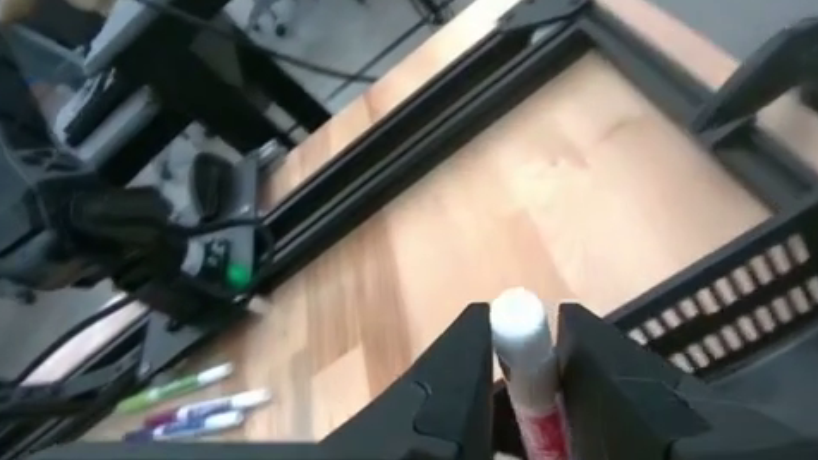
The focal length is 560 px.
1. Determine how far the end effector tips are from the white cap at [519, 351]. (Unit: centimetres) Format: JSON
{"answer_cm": 1.4}
